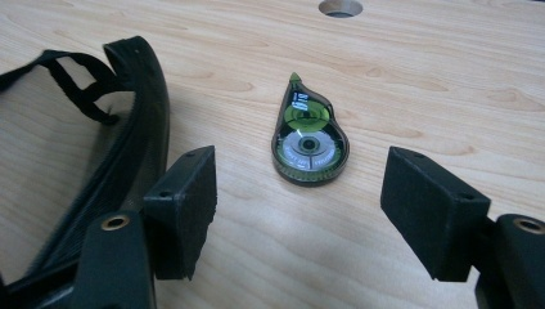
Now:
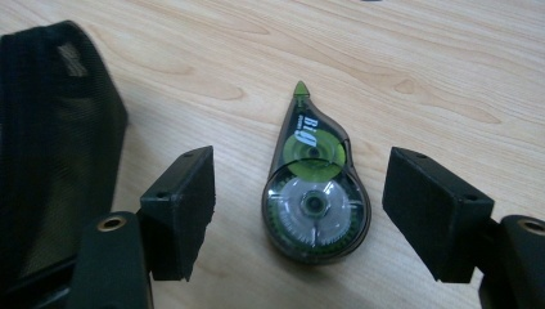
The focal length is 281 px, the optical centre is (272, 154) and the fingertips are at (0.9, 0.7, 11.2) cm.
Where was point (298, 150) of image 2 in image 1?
[295, 113]
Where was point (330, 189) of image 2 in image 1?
[320, 135]
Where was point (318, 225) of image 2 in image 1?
[312, 156]
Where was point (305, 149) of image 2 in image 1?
[300, 113]
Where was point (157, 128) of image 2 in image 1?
[190, 113]
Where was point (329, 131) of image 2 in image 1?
[316, 101]
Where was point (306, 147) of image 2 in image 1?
[301, 111]
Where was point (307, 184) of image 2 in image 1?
[303, 133]
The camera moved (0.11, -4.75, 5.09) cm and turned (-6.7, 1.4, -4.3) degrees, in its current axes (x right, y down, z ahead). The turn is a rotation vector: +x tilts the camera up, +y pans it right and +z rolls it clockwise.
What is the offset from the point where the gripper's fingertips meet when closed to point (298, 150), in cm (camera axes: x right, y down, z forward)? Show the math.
Match in image 1: (295, 113)
Lens distortion: small
Without the rotation = (295, 113) rotated by (6.7, -1.4, 4.3) degrees = (293, 80)
Shift in y = 80 - 150 = -70 px
Pixels from centre = 80 - 154 = -74 px
Depth = (focal length * move down - pixels from centre * move ahead) / shift = (281 * (-4.75) - (-74) * 5.09) / (-70) = (-1334.75 - (-376.66)) / (-70) = -958.09 / (-70) = 13.7 cm
Right of the camera = (x - centre x) * depth / focal length = (298 - 272) * 13.7 / 281 = 1.3 cm
Down from the camera = (y - centre y) * depth / focal length = (150 - 154) * 13.7 / 281 = -0.2 cm
From the fingertips = (right, down, depth) - fingertips = (1.3, -0.2, 13.7) - (0.9, 0.7, 11.2) = (0.4, -0.9, 2.5) cm
Is that point where the fingertips would close? no
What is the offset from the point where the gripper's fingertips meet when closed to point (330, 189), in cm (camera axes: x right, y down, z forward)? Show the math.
Match in image 1: (320, 135)
Lens distortion: small
Without the rotation = (320, 135) rotated by (6.7, -1.4, 4.3) degrees = (316, 105)
Shift in y = 105 - 189 = -84 px
Pixels from centre = 105 - 154 = -49 px
Depth = (focal length * move down - pixels from centre * move ahead) / shift = (281 * (-4.75) - (-49) * 5.09) / (-84) = (-1334.75 - (-249.41)) / (-84) = -1085.34 / (-84) = 12.9 cm
Right of the camera = (x - centre x) * depth / focal length = (330 - 272) * 12.9 / 281 = 2.7 cm
Down from the camera = (y - centre y) * depth / focal length = (189 - 154) * 12.9 / 281 = 1.6 cm
From the fingertips = (right, down, depth) - fingertips = (2.7, 1.6, 12.9) - (0.9, 0.7, 11.2) = (1.8, 0.9, 1.7) cm
Is that point where the fingertips would close? maybe
